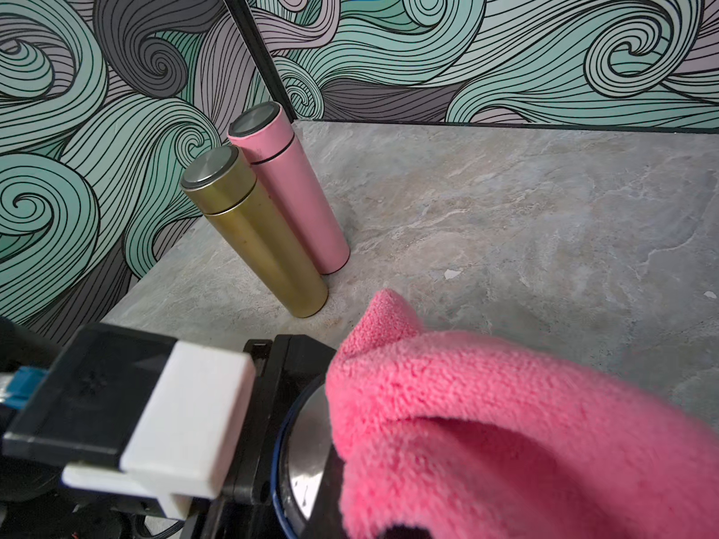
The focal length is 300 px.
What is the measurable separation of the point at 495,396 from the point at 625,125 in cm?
63.1

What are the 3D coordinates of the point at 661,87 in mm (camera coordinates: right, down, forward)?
(436, -245, 434)

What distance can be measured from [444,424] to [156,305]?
0.617 m

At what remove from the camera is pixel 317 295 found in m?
0.417

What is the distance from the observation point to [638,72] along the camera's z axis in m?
0.435

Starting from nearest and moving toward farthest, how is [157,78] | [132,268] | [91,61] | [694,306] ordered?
[694,306] → [91,61] → [157,78] → [132,268]

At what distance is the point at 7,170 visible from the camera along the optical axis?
1.540 feet

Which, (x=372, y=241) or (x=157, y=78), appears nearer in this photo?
(x=372, y=241)

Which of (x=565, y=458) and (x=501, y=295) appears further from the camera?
(x=501, y=295)

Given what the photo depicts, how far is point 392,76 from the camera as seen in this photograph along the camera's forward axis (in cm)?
63.2

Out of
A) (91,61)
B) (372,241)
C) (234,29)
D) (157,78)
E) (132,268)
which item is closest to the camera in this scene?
(372,241)

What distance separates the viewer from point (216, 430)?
7.3cm

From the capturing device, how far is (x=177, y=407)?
0.073 m

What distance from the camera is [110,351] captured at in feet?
0.252

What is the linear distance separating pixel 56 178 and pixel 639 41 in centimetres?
92.3

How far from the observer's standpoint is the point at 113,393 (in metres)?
0.071

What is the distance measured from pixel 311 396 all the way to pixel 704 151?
1.899 feet

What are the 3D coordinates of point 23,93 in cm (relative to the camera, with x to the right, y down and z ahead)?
(-51.8, -25.2, 46.3)

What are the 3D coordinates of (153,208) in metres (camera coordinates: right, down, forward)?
(-0.445, -0.124, 0.650)

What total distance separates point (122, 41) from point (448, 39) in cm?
58.4

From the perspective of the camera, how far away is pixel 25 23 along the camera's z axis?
1.459 feet

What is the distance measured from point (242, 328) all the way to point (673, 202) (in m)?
0.588

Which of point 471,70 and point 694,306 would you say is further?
point 471,70
